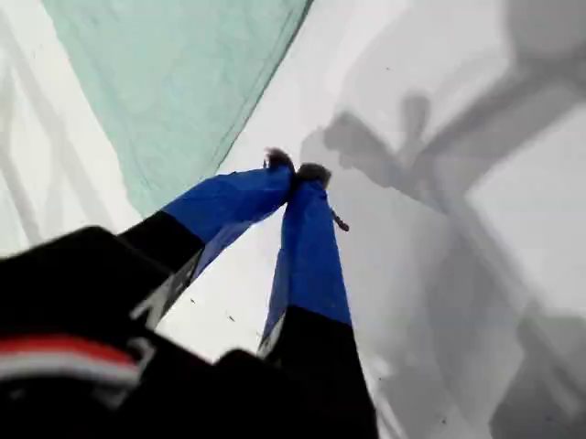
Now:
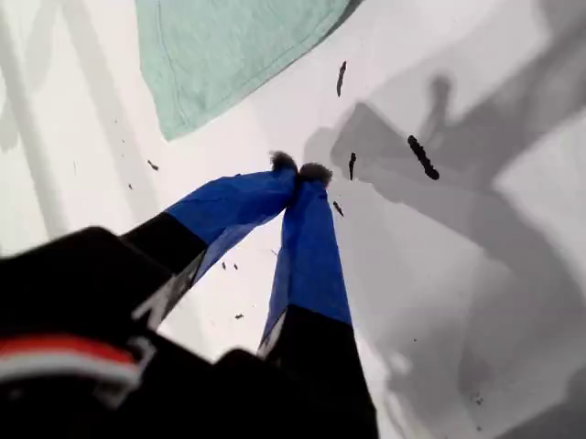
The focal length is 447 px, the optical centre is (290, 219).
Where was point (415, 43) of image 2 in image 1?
[304, 122]
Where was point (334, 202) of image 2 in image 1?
hidden
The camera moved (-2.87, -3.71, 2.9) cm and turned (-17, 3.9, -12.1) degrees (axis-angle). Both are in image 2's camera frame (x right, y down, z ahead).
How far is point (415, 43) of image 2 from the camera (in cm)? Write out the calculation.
Same point in image 1: (304, 122)
Lens distortion: small
Corrected for the turn = (304, 122) rotated by (17, -3.9, 12.1) degrees = (311, -27)
Parallax in x = 311 − 415 = -104 px
Pixels from centre = 311 − 290 = 21 px
Depth = (focal length × move right − pixels from centre × move ahead) / parallax = (447 × (-2.87) − 21 × 2.9) / (-104) = (-1282.89 − 60.9) / (-104) = -1343.79 / (-104) = 12.9 cm
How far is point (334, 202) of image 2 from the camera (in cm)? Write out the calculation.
Same point in image 1: hidden, so can't triangulate
Depth by eye ≈ 16.6 cm
